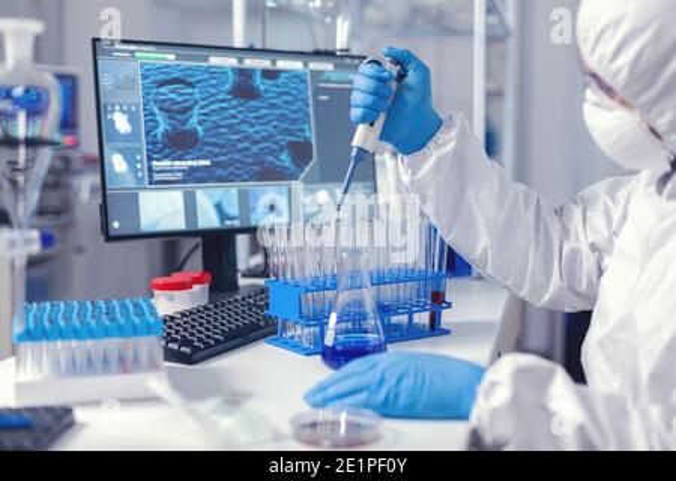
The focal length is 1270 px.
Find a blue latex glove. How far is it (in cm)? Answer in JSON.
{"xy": [403, 387], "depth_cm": 156.3}
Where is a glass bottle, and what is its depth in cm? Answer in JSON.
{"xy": [353, 314], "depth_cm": 176.8}
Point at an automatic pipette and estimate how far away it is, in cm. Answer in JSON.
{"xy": [368, 130], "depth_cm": 198.3}
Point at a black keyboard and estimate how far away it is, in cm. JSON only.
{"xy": [217, 328], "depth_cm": 190.6}
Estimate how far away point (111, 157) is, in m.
2.088
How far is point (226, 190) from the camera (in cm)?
223.8
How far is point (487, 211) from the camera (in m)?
2.090
